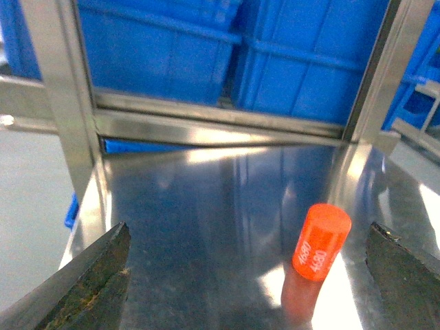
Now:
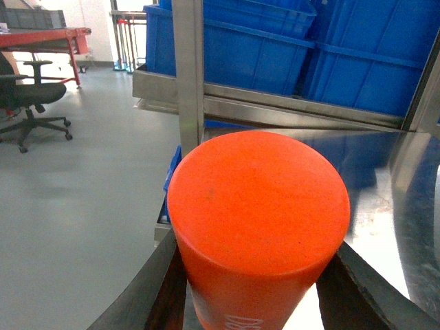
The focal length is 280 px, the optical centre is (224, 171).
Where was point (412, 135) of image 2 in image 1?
[353, 148]
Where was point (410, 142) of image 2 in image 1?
[352, 158]
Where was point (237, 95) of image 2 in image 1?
[144, 106]
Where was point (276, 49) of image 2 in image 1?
[193, 44]
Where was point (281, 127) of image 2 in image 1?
[206, 147]
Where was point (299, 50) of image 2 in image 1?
[223, 46]
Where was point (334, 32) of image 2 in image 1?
[263, 25]
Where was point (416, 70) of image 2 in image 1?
[357, 73]
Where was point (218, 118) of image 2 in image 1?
[122, 139]
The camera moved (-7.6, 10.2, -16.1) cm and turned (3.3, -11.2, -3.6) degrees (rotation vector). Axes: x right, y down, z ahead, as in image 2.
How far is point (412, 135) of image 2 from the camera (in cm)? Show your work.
In image 1: (353, 148)
Lens distortion: small
Without the rotation = (353, 148) rotated by (-3.3, 11.2, 3.6) degrees = (427, 173)
Parallax in y = 173 - 135 = 38 px
Pixels from centre = 173 - 171 = 2 px
Depth = (focal length · move down - pixels from centre · move ahead) / parallax = (280 · 10.2 - 2 · (-16.1)) / 38 = (2856 - (-32.2)) / 38 = 2888.2 / 38 = 76.0 cm
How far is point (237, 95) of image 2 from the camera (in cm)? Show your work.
In image 1: (144, 106)
Lens distortion: small
Without the rotation = (144, 106) rotated by (-3.3, 11.2, 3.6) degrees = (205, 122)
Parallax in x = 205 - 237 = -32 px
Pixels from centre = 205 - 224 = -19 px
Depth = (focal length · move right - pixels from centre · move ahead) / parallax = (280 · (-7.6) - (-19) · (-16.1)) / (-32) = (-2128 - 305.9) / (-32) = -2433.9 / (-32) = 76.1 cm
